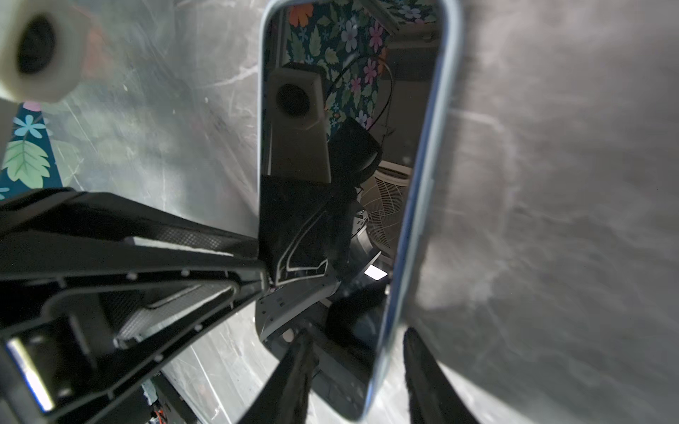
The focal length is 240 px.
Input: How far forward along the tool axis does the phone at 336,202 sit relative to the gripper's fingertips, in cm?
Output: 2.9 centimeters
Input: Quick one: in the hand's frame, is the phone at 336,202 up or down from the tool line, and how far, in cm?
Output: 4.3 centimeters up
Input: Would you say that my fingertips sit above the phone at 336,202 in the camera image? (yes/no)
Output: no
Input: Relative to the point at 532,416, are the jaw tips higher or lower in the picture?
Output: higher
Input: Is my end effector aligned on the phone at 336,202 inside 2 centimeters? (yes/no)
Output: no
